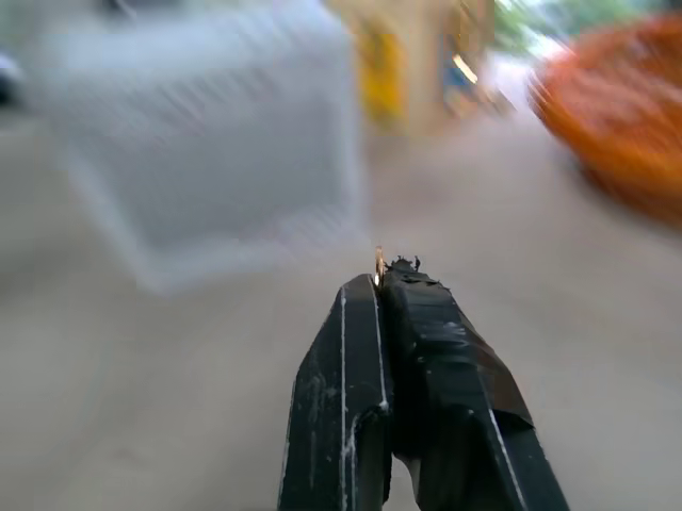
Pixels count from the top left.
- Which of these two is further from the camera: the spot at pixel column 291, row 110, the spot at pixel column 356, row 285? Tell me briefly.
- Farther: the spot at pixel column 291, row 110
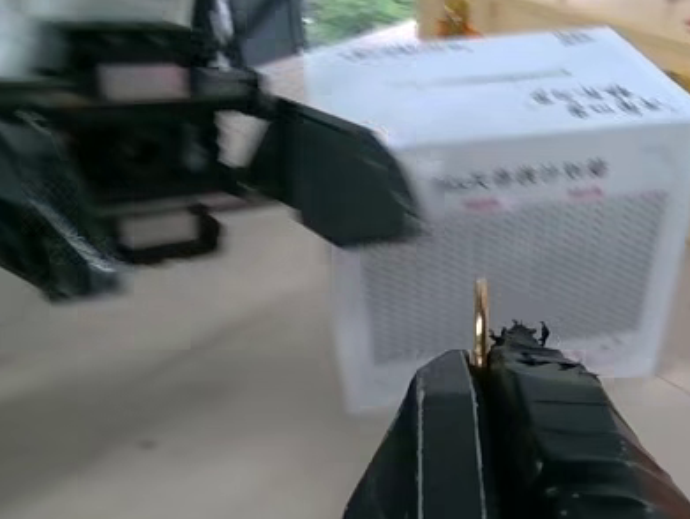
- Which of these two is further from the camera: the spot at pixel column 461, row 205, the spot at pixel column 413, row 52? Tell me briefly.
- Farther: the spot at pixel column 413, row 52
